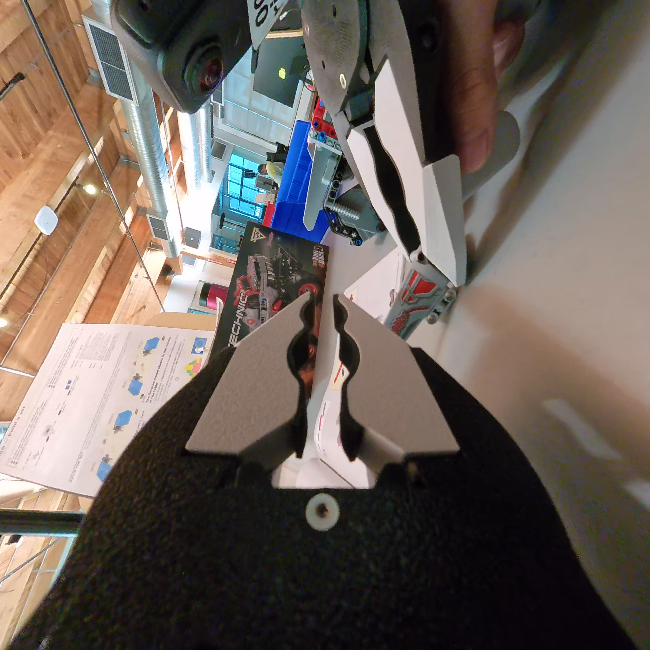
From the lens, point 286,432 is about 6.9 centimeters away.
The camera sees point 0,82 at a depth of 256.4 centimeters.
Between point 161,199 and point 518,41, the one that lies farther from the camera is point 161,199.
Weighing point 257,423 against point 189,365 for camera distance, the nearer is point 257,423.
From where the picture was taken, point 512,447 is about 6.5 centimeters away.
